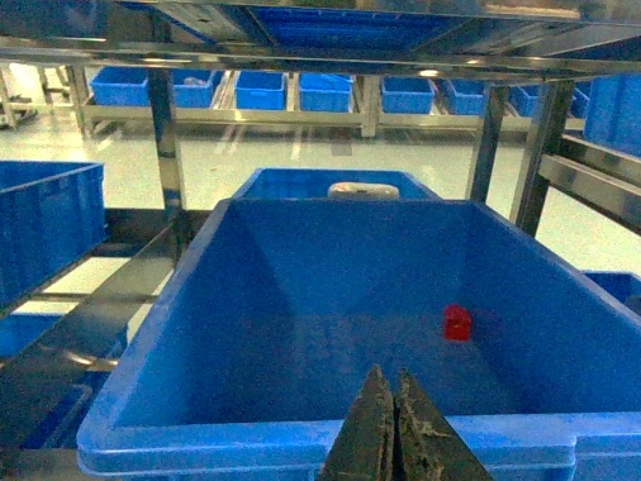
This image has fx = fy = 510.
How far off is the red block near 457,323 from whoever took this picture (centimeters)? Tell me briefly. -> Around 65.2 centimetres.
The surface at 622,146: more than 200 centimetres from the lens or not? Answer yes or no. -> No.
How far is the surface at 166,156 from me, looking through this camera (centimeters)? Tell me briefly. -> About 104.9 centimetres from the camera.
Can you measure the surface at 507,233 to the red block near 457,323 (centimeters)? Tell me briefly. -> Approximately 14.7 centimetres.
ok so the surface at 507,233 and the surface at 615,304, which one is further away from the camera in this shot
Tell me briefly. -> The more distant is the surface at 507,233.
